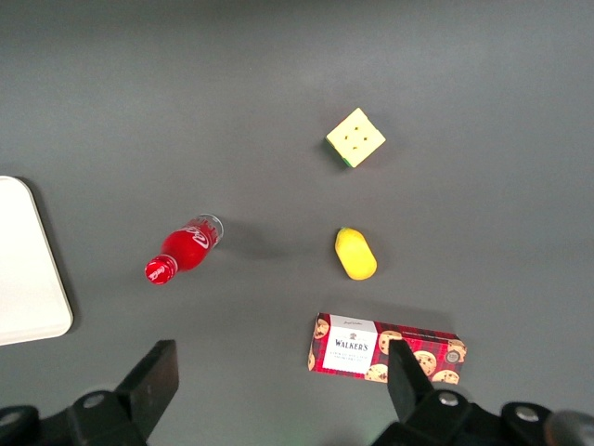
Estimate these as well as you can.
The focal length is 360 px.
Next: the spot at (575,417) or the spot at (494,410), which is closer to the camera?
the spot at (575,417)
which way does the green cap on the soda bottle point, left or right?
The bottle's cap is red, not green, and it points to the left.
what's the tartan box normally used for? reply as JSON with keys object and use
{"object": "Walkers box", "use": "packaging and storing cookies"}
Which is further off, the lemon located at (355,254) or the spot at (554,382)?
the spot at (554,382)
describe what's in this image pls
A gripper's black fingers reach in over a grey surface holding a small red Coca-Cola bottle, a yellow lemon-like object, a pale yellow sponge-like block with holes, a red tartan Walkers cookie box and part of a white board or tray at the left edge.
